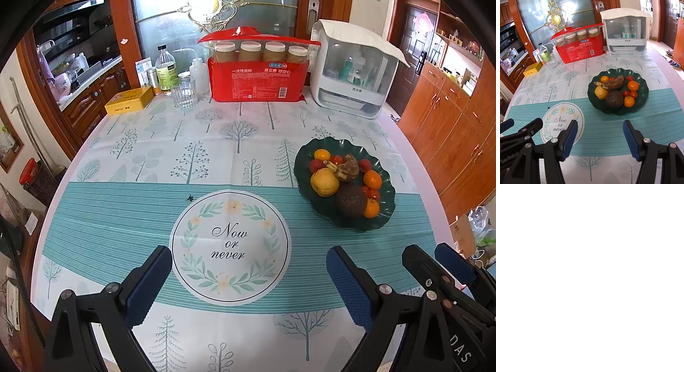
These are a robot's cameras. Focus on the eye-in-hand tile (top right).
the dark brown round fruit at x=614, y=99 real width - 60mm
